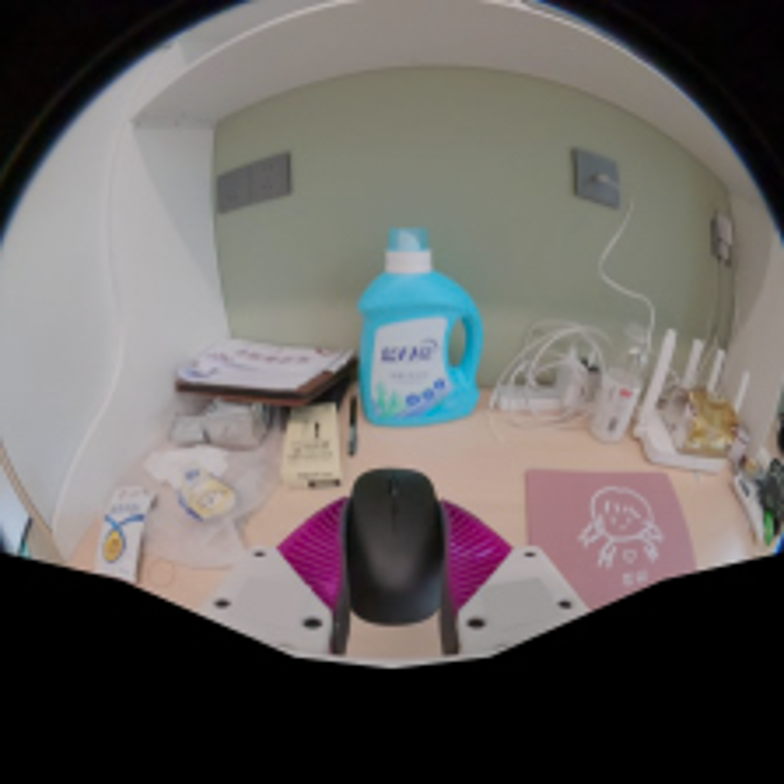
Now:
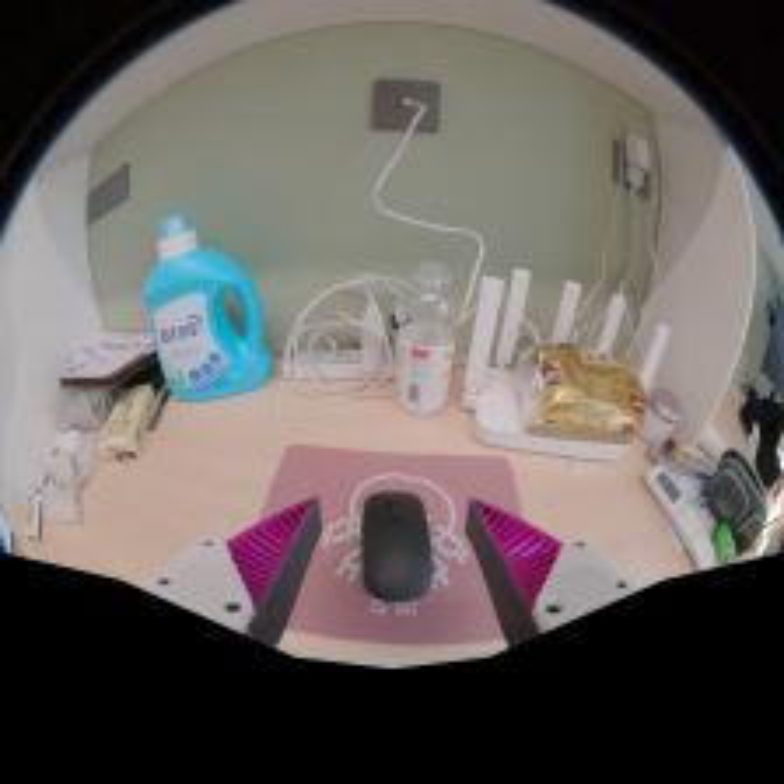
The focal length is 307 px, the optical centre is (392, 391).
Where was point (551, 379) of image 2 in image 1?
[694, 413]
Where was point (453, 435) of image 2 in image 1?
[633, 458]
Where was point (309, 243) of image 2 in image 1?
[519, 286]
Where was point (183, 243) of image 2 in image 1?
[419, 262]
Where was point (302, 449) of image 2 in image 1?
[538, 472]
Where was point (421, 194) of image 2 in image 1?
[607, 259]
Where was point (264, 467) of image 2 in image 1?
[511, 489]
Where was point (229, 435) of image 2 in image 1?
[460, 461]
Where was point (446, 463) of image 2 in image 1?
[636, 478]
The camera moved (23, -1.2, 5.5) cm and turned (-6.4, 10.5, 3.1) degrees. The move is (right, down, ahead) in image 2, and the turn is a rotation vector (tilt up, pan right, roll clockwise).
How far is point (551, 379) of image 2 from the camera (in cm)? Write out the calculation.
In image 1: (694, 413)
Lens distortion: too large to triangulate
Estimated depth: about 30.8 cm
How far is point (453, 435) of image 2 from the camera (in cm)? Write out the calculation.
In image 1: (633, 458)
Lens distortion: too large to triangulate
Estimated depth: about 36.8 cm
